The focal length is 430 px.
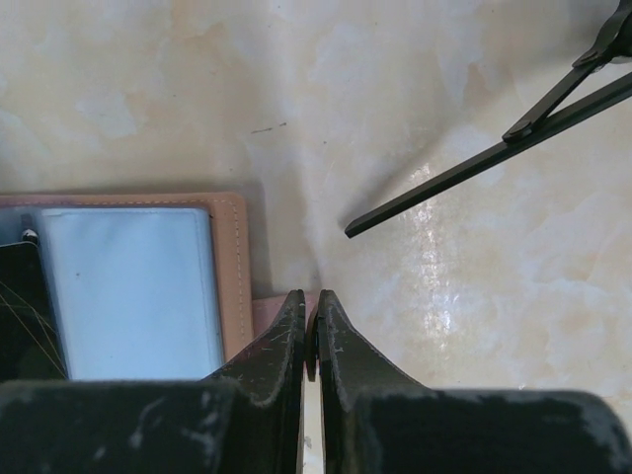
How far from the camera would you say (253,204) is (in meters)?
0.155

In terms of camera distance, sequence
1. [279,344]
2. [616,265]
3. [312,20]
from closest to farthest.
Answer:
[279,344]
[312,20]
[616,265]

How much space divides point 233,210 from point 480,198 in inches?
3.53

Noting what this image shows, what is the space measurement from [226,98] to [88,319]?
0.091 metres

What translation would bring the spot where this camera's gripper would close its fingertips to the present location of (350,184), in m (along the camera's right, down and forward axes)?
(0.013, -0.040, 0.005)

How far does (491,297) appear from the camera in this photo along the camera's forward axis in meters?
0.165

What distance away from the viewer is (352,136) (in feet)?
0.491

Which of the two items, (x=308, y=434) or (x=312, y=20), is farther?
(x=308, y=434)

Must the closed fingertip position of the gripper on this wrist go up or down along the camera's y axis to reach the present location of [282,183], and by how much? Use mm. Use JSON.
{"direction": "up", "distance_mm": 41}

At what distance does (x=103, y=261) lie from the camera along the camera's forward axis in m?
0.147

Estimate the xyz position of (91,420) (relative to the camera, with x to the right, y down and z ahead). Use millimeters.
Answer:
(-17, 14, 32)

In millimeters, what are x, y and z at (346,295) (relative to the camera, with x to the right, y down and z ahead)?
(12, 22, 164)

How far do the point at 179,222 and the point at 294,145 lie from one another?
4.7 centimetres

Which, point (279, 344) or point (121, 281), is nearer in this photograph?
point (279, 344)

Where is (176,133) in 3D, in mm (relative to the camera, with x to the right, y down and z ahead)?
(-48, -36, 149)

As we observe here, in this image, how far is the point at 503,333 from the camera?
16.8 cm

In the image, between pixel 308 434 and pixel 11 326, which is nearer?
pixel 11 326

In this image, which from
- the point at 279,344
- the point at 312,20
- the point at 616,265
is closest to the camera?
the point at 279,344

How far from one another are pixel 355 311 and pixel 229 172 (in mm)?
70

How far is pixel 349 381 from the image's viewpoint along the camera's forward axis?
0.074 meters

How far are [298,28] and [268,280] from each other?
0.292 ft

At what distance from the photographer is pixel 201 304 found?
0.151 m

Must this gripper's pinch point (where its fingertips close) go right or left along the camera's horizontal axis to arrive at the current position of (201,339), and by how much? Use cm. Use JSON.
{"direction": "left", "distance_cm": 4.0}

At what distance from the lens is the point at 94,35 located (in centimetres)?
14.1

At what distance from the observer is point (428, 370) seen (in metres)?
0.172

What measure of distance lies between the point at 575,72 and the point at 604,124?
0.112 feet

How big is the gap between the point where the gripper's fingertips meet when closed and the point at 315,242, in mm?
22
